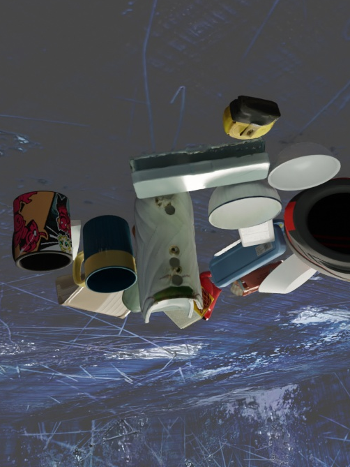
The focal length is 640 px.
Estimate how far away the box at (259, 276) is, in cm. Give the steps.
Opposite edges: (230, 291), (282, 261)
Real size ~ 12.8 cm
Size in the image = sqrt((282 - 230)**2 + (291 - 261)**2) = 60 px
Depth = focal length * real size / size in the image = 640 * 12.8 / 60 = 136.5 cm
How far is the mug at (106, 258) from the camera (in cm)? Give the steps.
Opposite edges: (109, 215), (109, 293)
Real size ~ 13.0 cm
Size in the image = 293 - 215 = 78 px
Depth = focal length * real size / size in the image = 640 * 13.0 / 78 = 106.7 cm
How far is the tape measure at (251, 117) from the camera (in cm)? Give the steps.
Opposite edges: (222, 115), (280, 115)
Real size ~ 7.6 cm
Size in the image = 280 - 222 = 58 px
Depth = focal length * real size / size in the image = 640 * 7.6 / 58 = 83.9 cm
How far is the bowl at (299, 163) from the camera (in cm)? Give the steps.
Opposite edges: (267, 179), (339, 161)
Real size ~ 11.2 cm
Size in the image = sqrt((339 - 267)**2 + (179 - 161)**2) = 74 px
Depth = focal length * real size / size in the image = 640 * 11.2 / 74 = 96.9 cm
